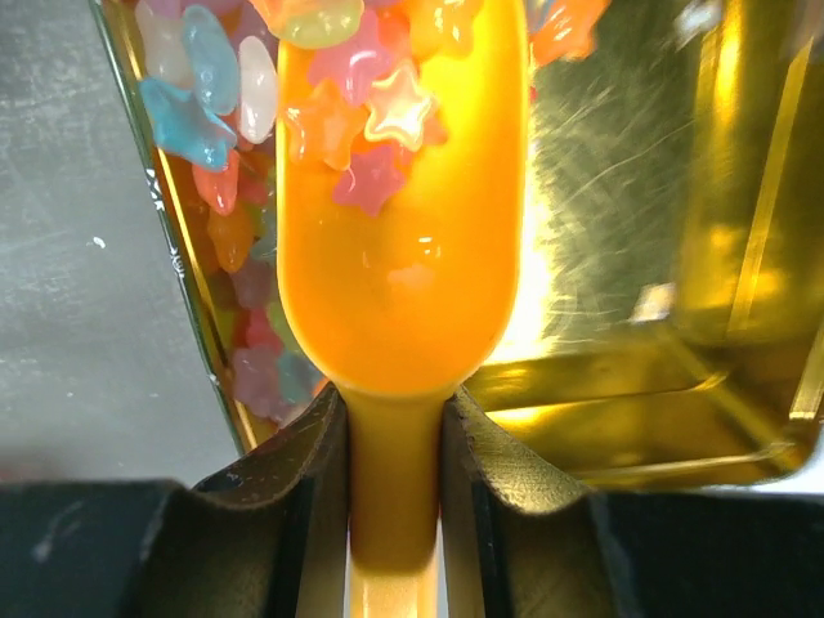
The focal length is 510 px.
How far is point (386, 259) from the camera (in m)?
0.105
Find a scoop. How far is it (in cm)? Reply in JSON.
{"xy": [399, 296], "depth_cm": 10.5}
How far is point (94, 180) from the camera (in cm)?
15.8
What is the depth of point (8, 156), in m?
0.147
